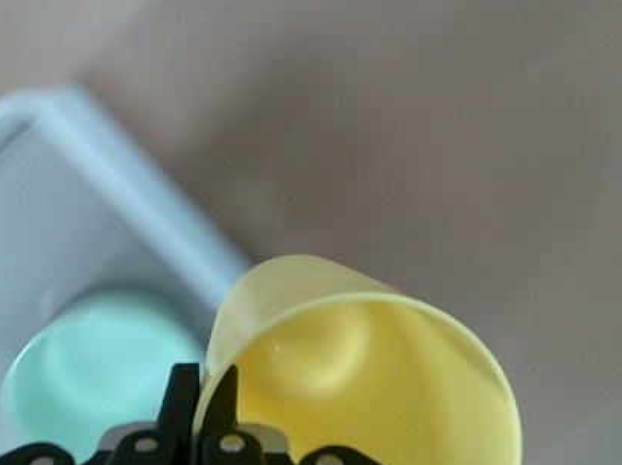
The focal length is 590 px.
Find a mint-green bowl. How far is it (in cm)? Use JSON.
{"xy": [92, 368], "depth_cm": 36.5}
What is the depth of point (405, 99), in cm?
35.7
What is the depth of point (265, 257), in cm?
38.3
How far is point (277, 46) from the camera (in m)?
0.34
